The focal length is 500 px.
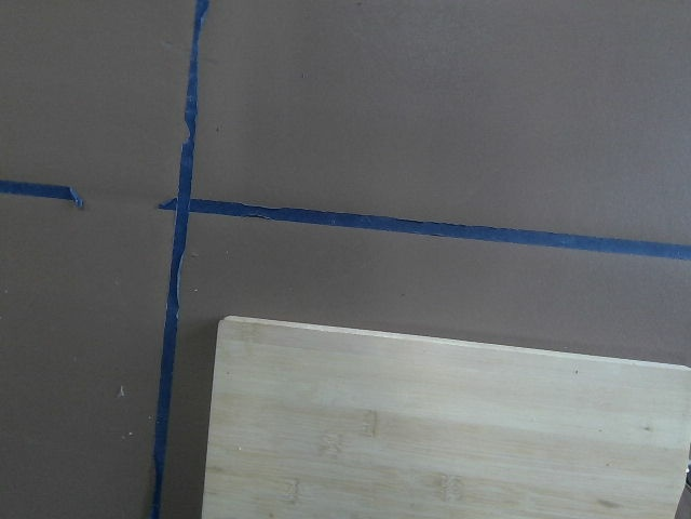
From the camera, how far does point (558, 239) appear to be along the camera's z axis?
0.36 m

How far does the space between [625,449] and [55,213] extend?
454 mm

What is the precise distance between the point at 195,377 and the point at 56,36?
0.936ft

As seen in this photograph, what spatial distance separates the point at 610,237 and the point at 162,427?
36.3 centimetres

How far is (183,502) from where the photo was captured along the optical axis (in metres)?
0.38

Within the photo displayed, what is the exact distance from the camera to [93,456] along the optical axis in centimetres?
39.0

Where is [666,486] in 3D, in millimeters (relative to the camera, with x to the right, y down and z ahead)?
(222, 158, 342)

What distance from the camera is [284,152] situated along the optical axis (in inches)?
14.66

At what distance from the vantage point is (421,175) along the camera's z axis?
0.36 m

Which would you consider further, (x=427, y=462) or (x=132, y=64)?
(x=132, y=64)

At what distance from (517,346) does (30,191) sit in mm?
390

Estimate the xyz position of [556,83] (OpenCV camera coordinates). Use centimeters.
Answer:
(15.1, -12.4, 35.6)

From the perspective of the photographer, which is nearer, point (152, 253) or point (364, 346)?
point (364, 346)

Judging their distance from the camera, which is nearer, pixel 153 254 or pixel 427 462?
pixel 427 462

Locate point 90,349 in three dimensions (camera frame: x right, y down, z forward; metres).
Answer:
(-0.199, 0.072, 0.388)

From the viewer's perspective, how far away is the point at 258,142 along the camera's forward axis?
37.4cm

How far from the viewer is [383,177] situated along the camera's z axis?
1.205 ft

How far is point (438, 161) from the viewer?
1.193ft

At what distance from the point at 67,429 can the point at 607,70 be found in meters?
0.49

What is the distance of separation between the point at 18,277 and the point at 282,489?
26.3cm

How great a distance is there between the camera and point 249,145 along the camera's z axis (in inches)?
14.73
